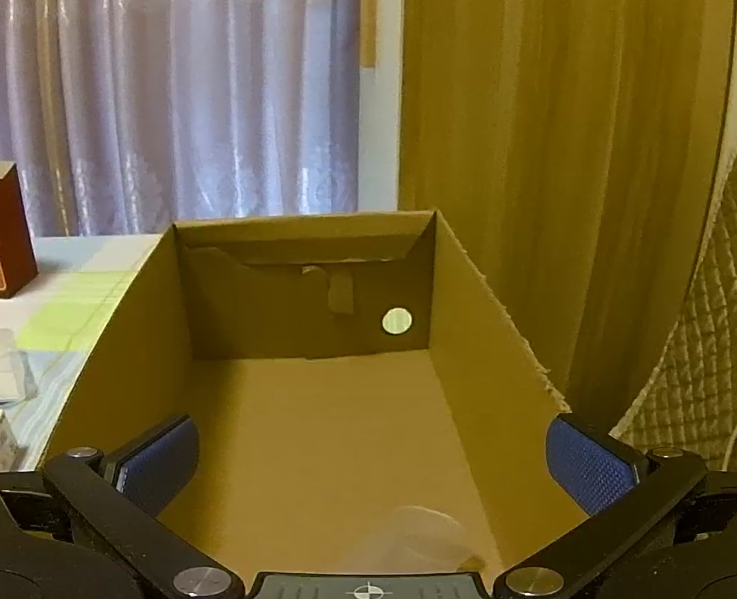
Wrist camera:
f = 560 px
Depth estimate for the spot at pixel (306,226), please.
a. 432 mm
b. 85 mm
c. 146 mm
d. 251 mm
a. 432 mm
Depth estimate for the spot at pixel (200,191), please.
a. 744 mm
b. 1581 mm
b. 1581 mm
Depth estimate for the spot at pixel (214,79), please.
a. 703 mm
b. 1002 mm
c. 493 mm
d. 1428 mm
d. 1428 mm
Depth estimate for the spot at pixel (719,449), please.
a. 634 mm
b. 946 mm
a. 634 mm
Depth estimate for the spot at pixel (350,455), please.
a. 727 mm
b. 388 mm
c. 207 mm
b. 388 mm
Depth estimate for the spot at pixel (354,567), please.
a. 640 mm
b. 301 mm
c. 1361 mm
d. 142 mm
b. 301 mm
